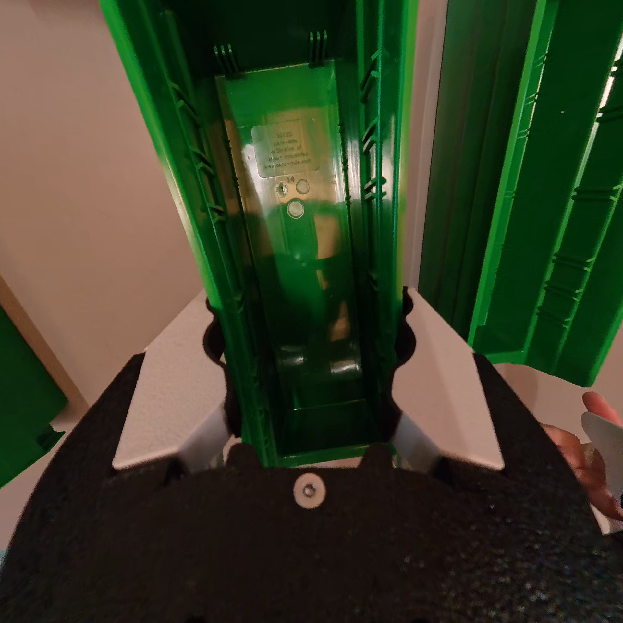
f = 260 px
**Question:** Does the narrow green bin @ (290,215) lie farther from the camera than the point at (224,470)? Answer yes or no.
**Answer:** Yes

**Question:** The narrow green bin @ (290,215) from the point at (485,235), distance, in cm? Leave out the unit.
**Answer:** 11.8

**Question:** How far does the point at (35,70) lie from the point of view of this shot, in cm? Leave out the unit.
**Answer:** 18.0

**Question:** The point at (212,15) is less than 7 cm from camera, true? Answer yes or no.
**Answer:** No

